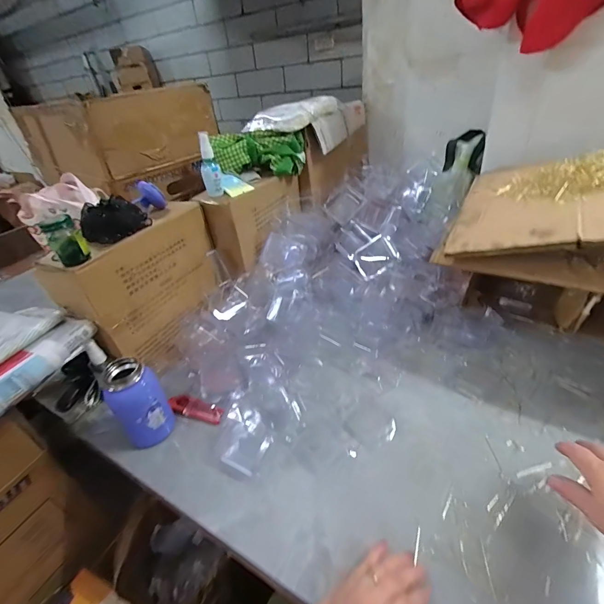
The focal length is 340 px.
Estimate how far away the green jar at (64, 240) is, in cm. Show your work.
Edges: (53, 216), (78, 265)
Real span ~ 8.1 cm
Apparent span = sqrt((78 - 53)**2 + (265 - 216)**2) = 55 px
Distance = focal length * real span / apparent span = 340 * 8.1 / 55 = 50.1 cm
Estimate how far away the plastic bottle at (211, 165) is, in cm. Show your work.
Edges: (200, 131), (217, 197)
Real span ~ 13.6 cm
Apparent span = sqrt((217 - 200)**2 + (197 - 131)**2) = 68 px
Distance = focal length * real span / apparent span = 340 * 13.6 / 68 = 68.0 cm
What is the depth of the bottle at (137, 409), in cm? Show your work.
Edges: (112, 361), (163, 440)
Real span ~ 14.6 cm
Apparent span = sqrt((163 - 112)**2 + (440 - 361)**2) = 94 px
Distance = focal length * real span / apparent span = 340 * 14.6 / 94 = 52.8 cm
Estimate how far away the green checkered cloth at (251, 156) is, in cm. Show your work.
Edges: (213, 153), (305, 153)
Real span ~ 21.0 cm
Apparent span = 305 - 213 = 92 px
Distance = focal length * real span / apparent span = 340 * 21.0 / 92 = 77.6 cm
